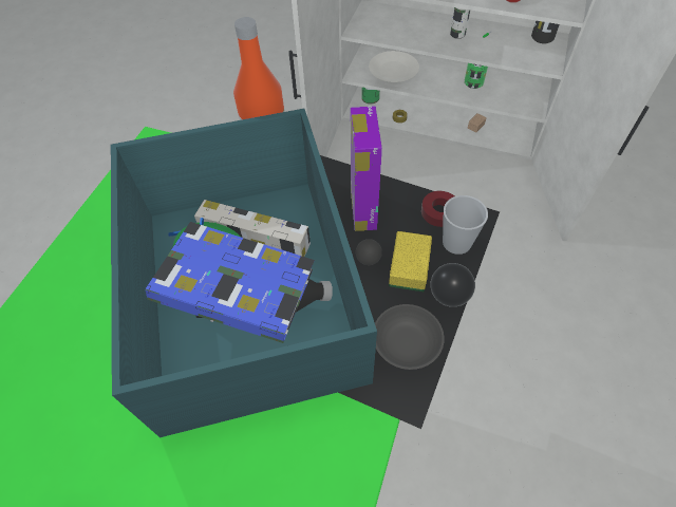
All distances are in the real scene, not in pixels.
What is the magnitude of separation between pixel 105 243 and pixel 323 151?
1.136 m

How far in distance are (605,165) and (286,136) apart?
1.007m

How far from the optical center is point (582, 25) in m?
1.490

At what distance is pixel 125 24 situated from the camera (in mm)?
2500

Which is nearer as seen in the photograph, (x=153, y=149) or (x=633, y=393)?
(x=153, y=149)

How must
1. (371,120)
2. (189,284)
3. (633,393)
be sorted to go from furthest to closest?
(633,393) > (371,120) > (189,284)

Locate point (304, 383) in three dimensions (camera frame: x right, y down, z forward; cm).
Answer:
(-4.3, 17.0, 67.6)

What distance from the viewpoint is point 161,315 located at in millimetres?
806

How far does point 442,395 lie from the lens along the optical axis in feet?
4.732

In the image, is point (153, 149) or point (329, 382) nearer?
point (329, 382)

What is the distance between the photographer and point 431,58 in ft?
6.517

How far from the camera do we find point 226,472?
2.222 ft

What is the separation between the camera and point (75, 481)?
0.676 m

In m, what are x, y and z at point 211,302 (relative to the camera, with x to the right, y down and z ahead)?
(-0.158, 0.061, 0.650)

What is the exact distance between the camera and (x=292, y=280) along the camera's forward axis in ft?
2.263

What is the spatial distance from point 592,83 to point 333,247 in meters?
1.111

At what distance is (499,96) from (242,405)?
1562 mm

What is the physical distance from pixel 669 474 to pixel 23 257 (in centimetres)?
201.6

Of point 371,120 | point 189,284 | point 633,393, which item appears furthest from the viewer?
point 633,393

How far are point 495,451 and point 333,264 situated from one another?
0.839 meters

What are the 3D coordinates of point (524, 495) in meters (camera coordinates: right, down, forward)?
(0.465, 0.604, 1.294)

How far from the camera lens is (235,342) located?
0.777 m
